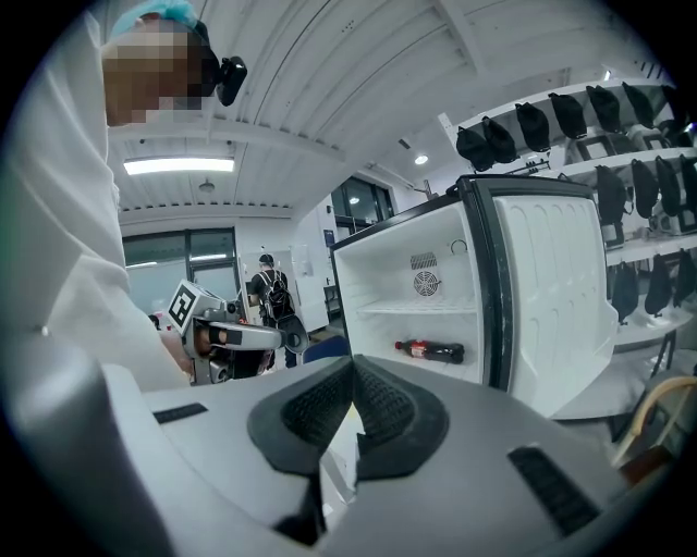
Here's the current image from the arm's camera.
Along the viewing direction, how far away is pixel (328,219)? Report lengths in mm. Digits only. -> 4088
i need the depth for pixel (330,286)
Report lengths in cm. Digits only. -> 359.5
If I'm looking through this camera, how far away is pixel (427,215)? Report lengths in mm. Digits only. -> 286
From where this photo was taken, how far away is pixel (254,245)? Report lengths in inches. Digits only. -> 115.1
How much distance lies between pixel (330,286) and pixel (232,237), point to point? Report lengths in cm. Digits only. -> 233.5
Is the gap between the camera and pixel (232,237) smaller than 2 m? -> No
